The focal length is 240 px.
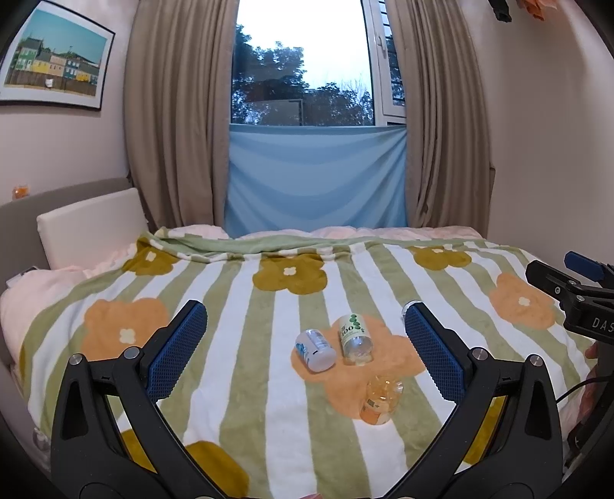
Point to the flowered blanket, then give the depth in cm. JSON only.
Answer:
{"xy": [268, 414], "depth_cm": 31.2}

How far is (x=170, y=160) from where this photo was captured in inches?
40.55

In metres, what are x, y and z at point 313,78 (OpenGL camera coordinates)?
(0.028, 0.920, -1.166)

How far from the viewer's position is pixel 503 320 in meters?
0.460

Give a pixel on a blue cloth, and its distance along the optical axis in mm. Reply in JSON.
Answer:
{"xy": [316, 180], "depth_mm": 1322}

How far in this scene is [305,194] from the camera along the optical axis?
134.2 centimetres

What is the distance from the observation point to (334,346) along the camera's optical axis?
48.0 centimetres

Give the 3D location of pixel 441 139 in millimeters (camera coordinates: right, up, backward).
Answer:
(740, 537, -1091)

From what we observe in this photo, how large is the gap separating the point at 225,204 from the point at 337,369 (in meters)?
1.105

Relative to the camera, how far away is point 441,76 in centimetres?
96.2

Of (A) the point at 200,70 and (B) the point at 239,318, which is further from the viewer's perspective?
(A) the point at 200,70

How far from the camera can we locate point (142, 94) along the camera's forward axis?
90.8 centimetres

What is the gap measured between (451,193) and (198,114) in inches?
57.66

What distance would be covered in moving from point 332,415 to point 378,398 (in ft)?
0.268

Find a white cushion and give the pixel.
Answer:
(91,227)

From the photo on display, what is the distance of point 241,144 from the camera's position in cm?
122.6

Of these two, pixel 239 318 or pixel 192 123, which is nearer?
pixel 239 318

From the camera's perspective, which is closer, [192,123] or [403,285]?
[403,285]

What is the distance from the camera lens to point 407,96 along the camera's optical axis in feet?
3.453

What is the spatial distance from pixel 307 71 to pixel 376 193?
2.775 ft
